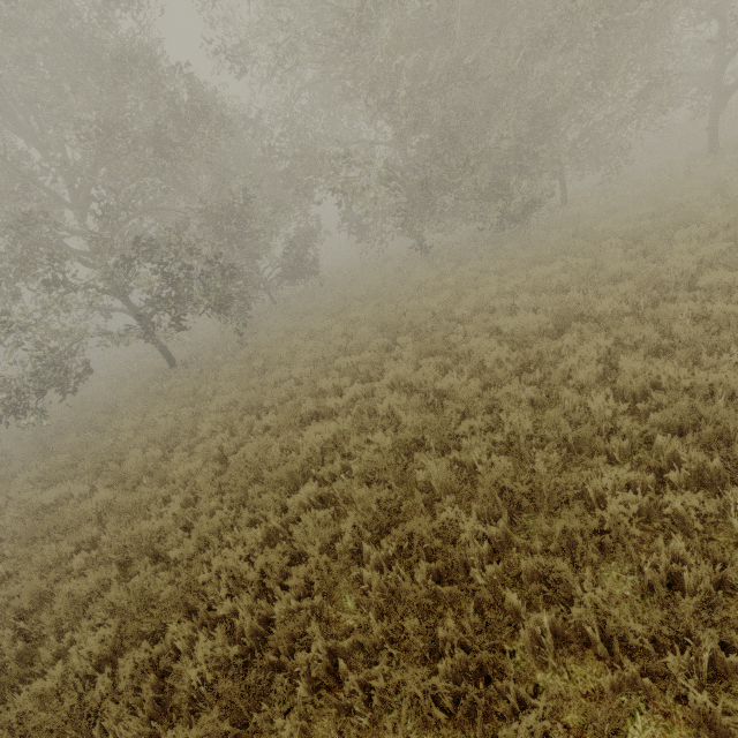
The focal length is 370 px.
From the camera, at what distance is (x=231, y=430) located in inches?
368

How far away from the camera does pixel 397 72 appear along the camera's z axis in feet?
42.7

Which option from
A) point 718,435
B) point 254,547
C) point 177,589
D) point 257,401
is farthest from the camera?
point 257,401

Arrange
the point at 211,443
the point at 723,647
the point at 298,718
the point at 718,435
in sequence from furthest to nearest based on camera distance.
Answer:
the point at 211,443 > the point at 718,435 > the point at 298,718 > the point at 723,647

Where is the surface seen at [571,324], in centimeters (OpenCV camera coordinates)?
(431, -94, 785)

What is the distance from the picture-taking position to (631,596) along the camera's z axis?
326cm

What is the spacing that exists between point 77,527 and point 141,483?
132 cm

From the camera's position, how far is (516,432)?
5.08 metres

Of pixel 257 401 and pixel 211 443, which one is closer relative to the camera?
pixel 211 443

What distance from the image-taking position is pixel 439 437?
5.82 metres

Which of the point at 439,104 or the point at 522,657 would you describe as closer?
the point at 522,657

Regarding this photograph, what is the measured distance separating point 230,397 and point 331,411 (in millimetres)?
4033

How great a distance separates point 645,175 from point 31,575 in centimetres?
2479

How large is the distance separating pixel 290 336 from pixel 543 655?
14037mm

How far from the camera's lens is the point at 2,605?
6.08 metres

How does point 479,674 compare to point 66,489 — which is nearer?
point 479,674

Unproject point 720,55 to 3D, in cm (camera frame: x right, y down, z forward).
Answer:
(1423, -1269, 1495)

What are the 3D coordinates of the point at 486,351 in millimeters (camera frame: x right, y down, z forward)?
(2234, -341, 7043)

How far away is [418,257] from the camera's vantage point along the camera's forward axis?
19.8 metres

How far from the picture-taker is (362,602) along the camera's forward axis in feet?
12.9

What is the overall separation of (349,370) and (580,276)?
20.9ft

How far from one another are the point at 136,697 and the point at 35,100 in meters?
17.6

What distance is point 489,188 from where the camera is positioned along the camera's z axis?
15.1 meters
